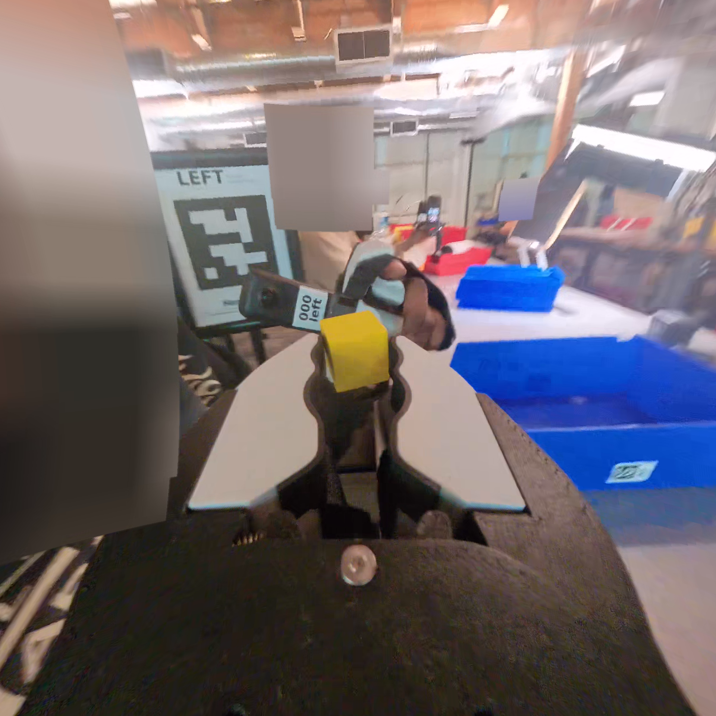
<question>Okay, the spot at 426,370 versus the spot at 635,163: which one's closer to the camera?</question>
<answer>spot at 426,370</answer>
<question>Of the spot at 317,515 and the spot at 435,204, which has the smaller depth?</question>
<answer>spot at 317,515</answer>
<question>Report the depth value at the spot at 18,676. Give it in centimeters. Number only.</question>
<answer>15.1</answer>
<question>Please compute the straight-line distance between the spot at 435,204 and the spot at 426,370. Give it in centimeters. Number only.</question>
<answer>139.4</answer>
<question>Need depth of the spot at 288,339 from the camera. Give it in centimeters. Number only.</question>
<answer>191.6</answer>
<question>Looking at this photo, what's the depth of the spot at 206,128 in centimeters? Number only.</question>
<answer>470.6</answer>
